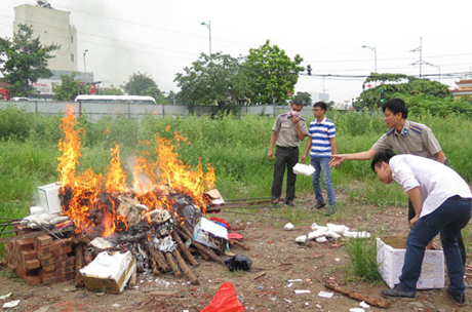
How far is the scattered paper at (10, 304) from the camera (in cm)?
393.9
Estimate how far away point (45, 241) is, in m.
4.402
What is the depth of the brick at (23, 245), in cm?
453.5
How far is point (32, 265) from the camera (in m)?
4.359
